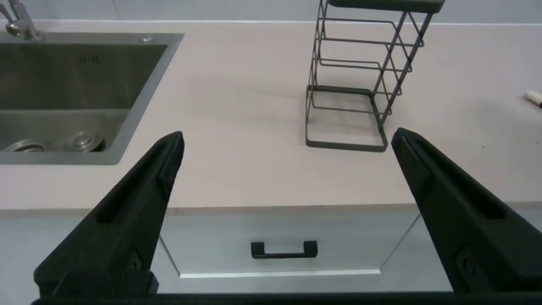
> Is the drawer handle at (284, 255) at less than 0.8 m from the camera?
Yes.
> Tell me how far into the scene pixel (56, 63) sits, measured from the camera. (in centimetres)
62.1 cm.
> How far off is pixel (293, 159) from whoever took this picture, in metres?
0.357 m.
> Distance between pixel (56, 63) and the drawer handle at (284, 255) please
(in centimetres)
66.3 cm.
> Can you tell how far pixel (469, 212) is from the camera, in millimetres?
80 mm.
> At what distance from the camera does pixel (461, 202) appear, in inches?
3.3 in.
